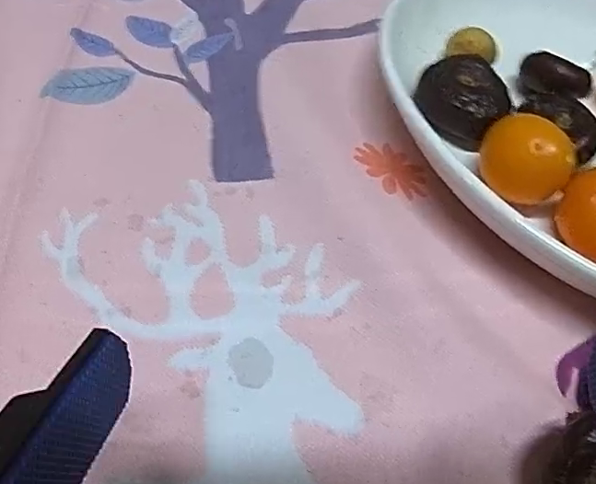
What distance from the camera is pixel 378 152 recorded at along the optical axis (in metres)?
0.231

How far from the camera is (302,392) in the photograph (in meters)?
0.169

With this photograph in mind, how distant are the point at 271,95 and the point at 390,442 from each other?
6.17 inches

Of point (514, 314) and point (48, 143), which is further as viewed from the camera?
point (48, 143)

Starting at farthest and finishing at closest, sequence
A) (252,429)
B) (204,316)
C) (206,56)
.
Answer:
(206,56) → (204,316) → (252,429)

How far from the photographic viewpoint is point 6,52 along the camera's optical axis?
0.244 m

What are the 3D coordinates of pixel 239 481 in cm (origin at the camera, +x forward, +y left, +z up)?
(15.0, 1.8, -6.8)

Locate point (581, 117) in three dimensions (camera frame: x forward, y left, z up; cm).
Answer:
(22.4, -12.5, 5.4)

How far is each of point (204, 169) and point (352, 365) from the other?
3.75 inches

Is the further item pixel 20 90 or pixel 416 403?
pixel 20 90

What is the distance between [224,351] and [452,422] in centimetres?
7.4

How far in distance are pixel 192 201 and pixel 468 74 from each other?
126 mm

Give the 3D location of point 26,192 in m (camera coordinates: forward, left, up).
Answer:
(0.198, 0.104, 0.016)

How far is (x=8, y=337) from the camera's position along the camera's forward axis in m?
0.163

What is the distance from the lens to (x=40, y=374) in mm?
159

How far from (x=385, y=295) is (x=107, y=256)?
0.314ft

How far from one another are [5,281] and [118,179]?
59mm

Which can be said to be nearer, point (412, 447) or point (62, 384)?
point (62, 384)

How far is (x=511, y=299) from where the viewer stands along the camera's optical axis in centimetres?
19.2

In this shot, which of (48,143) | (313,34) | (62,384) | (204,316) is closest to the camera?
(62,384)

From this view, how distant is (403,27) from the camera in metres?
0.255

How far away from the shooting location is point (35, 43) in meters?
0.251

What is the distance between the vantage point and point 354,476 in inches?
6.07
